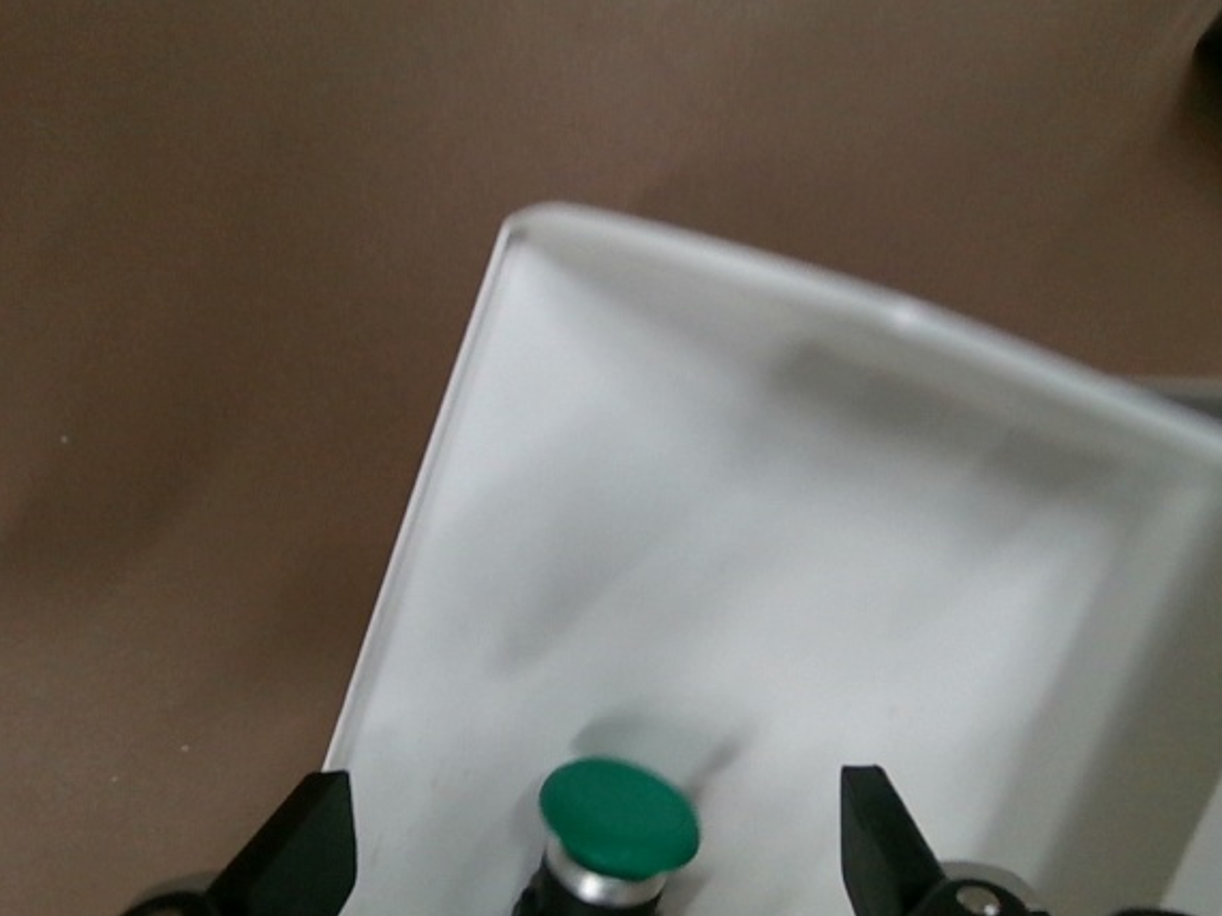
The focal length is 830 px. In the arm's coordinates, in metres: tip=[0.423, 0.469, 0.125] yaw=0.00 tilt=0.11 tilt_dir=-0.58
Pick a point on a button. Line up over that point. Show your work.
Button: at (621, 816)
Going straight down, the gripper lands at: (590, 679)
Error right in the image ≈ 0.006 m
Error up in the image ≈ -0.025 m
Image right, in the arm's axes = (cos(yaw), sin(yaw)) = (cos(0.00), sin(0.00)) = (1.000, 0.000)
Image up, in the arm's axes = (-sin(yaw), cos(yaw)) = (0.000, 1.000)
Move = error right × image right + error up × image up = 0.006 × (1.000, 0.000) + (-0.025) × (0.000, 1.000) = (0.006, -0.025) m
New position = tip + move = (0.423, 0.469) + (0.006, -0.025) = (0.429, 0.444) m
Distance to move = √(0.006² + (-0.025)²) = 0.026 m
Lined up before moving (within 0.02 m)? 0.026 ≥ 0.02, so no
